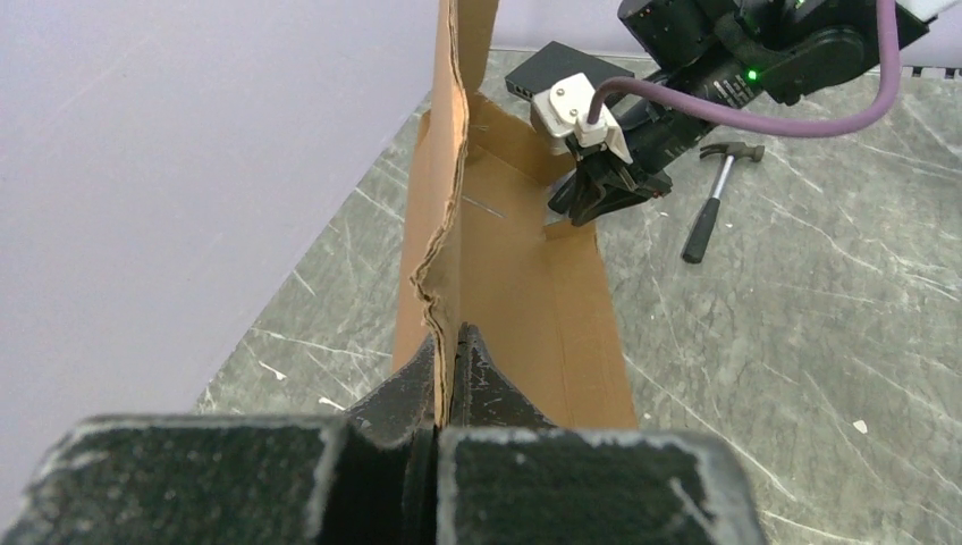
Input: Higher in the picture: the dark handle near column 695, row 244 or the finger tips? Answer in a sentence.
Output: In the picture, the dark handle near column 695, row 244 appears higher than the finger tips.
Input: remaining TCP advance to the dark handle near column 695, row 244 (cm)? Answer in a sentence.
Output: The approach-axis offset between the TCP and the dark handle near column 695, row 244 is 26.3 centimetres.
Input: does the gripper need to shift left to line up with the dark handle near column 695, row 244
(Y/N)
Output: N
